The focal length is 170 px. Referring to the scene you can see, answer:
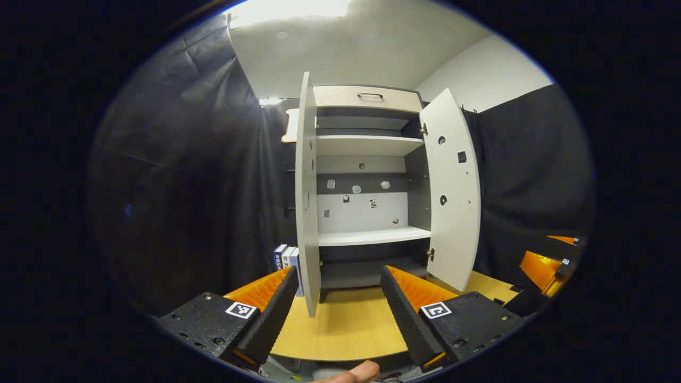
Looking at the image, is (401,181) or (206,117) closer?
(206,117)

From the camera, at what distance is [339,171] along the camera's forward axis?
0.91m

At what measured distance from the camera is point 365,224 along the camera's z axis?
90.5 centimetres

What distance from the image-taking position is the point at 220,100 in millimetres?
486

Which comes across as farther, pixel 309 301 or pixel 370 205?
pixel 370 205

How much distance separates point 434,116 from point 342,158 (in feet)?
1.77

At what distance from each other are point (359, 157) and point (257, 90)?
1.12 metres

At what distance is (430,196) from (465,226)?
265 mm

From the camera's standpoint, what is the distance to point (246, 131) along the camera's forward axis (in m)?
0.85

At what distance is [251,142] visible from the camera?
3.138 feet

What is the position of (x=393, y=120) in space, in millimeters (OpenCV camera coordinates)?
(276, -425, 762)

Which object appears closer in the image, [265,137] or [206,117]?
[206,117]

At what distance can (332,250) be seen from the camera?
34.83 inches

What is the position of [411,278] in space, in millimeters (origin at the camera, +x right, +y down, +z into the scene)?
(59, 80, 116)

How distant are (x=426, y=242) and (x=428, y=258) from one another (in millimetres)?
85

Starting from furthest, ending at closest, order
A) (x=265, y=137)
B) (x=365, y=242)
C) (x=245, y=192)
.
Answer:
(x=265, y=137) > (x=245, y=192) > (x=365, y=242)

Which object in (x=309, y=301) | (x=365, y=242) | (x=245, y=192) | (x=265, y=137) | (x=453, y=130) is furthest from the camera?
(x=265, y=137)

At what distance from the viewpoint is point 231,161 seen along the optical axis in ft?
2.33

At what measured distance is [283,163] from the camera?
3.489 ft

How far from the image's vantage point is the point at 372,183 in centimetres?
91.4

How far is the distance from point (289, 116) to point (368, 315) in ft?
4.52

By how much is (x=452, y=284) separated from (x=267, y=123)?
4.849ft

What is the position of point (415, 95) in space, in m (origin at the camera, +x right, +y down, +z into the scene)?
(0.368, -0.545, 0.638)
